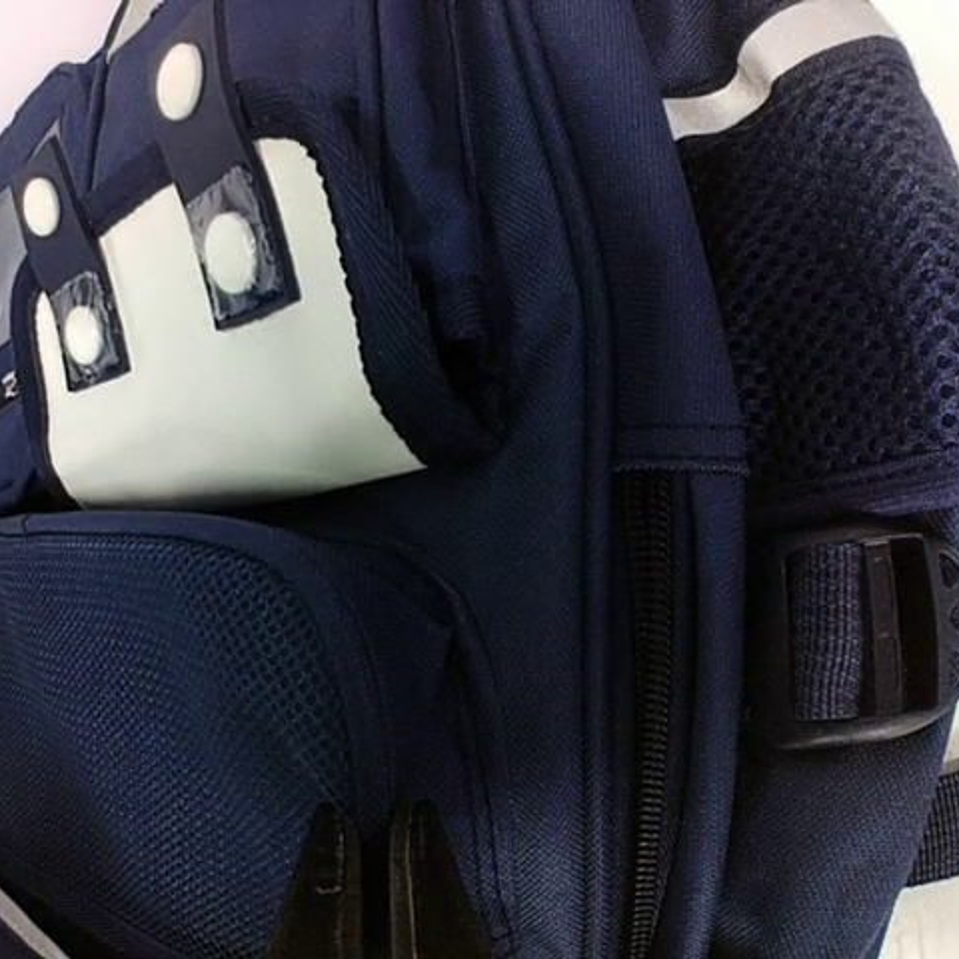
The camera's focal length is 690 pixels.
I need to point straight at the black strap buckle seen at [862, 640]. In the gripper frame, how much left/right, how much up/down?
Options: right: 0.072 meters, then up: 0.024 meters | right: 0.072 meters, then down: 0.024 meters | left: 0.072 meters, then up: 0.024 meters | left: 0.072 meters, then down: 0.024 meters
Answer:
right: 0.072 meters, then up: 0.024 meters
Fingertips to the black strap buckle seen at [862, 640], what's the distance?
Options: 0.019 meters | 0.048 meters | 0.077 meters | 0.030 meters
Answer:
0.077 meters
